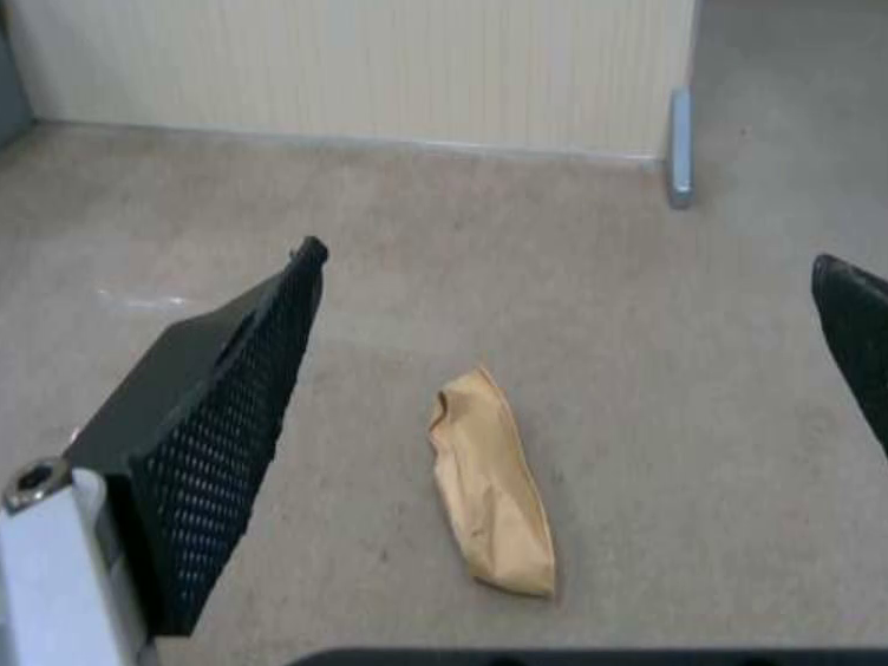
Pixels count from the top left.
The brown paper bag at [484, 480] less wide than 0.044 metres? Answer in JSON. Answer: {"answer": false}
